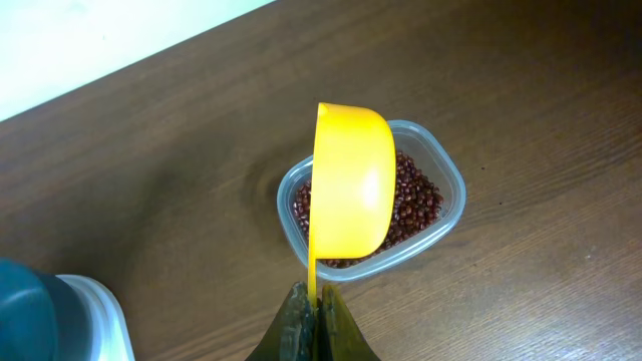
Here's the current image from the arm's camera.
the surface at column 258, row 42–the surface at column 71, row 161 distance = 0.296 metres
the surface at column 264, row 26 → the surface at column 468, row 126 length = 0.315 metres
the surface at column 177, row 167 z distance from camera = 0.404 metres
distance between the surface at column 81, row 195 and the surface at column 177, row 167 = 0.125 metres
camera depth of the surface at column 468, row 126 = 0.383 metres
